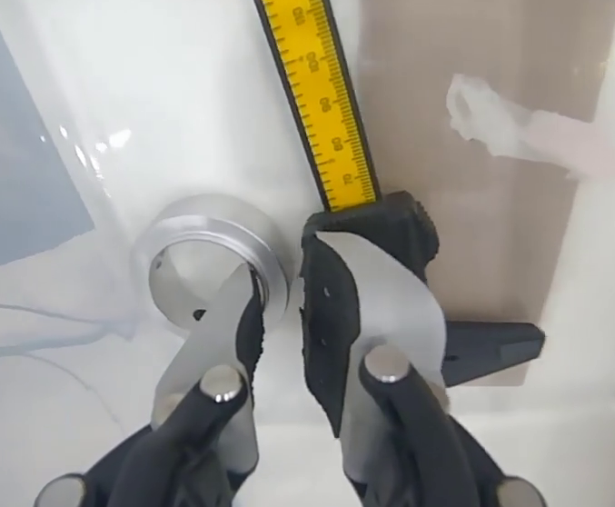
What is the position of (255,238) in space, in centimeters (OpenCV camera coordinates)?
(-1.5, -0.4, 12.6)

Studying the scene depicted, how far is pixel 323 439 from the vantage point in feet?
0.611

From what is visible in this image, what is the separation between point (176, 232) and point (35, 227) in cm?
5.2

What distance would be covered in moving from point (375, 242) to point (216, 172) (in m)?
0.049

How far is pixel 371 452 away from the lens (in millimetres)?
82

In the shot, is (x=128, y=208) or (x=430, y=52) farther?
(x=128, y=208)

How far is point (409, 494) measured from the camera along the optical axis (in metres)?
0.066

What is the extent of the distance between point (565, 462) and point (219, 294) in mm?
174

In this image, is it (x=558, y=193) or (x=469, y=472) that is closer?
(x=469, y=472)

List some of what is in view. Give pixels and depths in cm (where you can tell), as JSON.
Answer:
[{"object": "yellow-scaled caliper", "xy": [300, 14], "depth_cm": 9.8}, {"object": "silver metal ring", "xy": [211, 248]}]

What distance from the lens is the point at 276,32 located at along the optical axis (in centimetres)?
10.0

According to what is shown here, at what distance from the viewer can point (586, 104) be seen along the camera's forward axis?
0.359ft

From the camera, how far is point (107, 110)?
4.61 inches

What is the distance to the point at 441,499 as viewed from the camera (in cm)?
6.4

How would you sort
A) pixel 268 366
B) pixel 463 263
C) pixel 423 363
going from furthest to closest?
pixel 268 366, pixel 463 263, pixel 423 363

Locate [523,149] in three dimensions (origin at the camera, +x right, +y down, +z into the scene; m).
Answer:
(0.057, -0.027, 0.116)

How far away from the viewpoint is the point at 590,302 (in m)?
0.140

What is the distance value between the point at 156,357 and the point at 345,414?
9.9 centimetres
